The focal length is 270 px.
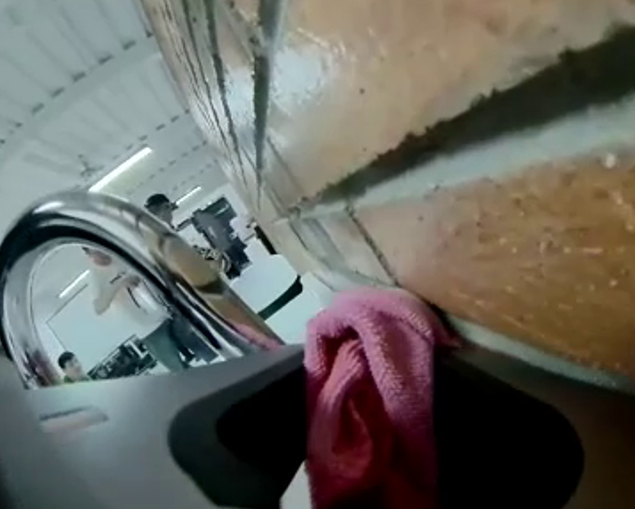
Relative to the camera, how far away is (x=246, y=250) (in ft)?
13.576

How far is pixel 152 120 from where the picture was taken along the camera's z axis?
3068 mm

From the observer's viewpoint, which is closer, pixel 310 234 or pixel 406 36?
pixel 406 36

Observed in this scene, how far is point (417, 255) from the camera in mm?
87

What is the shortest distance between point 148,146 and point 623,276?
4.263 m

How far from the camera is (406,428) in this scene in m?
0.075

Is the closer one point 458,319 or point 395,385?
point 395,385

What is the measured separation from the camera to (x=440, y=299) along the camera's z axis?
10.6cm

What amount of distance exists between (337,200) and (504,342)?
0.095m

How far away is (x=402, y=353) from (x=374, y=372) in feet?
0.037

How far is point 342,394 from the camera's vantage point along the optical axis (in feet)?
0.260

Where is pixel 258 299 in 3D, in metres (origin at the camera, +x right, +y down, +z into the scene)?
(-0.469, 0.362, 2.191)

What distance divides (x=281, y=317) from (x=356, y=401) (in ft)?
1.769

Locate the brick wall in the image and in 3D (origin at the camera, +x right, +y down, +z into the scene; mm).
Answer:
[570, 31], at (29, -26, 16)

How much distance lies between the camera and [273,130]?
145 mm

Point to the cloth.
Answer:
[370,440]

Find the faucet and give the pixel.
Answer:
[98, 230]

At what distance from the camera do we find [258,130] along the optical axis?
17.8 centimetres

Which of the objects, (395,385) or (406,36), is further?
(395,385)

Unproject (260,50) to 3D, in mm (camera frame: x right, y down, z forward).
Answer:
(-26, -77, 88)
